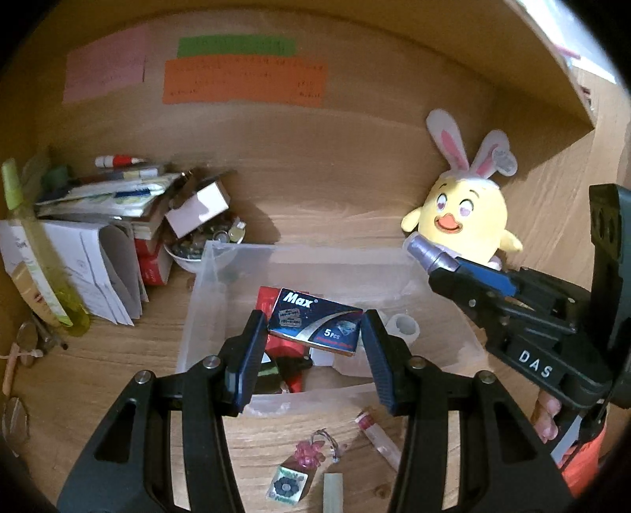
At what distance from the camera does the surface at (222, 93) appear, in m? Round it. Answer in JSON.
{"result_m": 0.23}
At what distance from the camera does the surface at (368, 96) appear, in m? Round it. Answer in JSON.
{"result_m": 0.28}
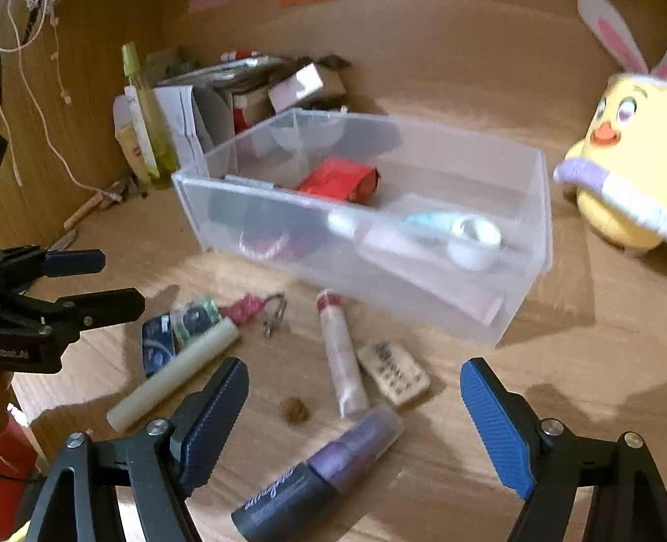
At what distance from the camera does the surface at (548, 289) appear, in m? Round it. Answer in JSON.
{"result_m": 0.20}
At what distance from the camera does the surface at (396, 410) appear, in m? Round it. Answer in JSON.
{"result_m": 0.15}
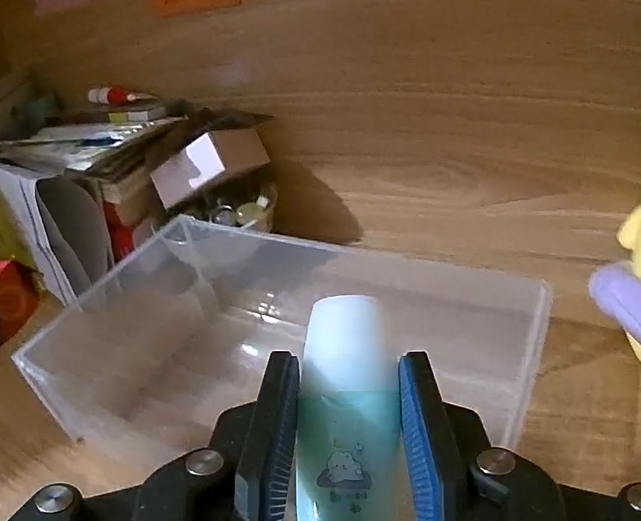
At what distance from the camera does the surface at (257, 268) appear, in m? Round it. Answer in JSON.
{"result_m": 0.33}
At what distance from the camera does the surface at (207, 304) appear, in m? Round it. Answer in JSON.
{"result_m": 0.37}
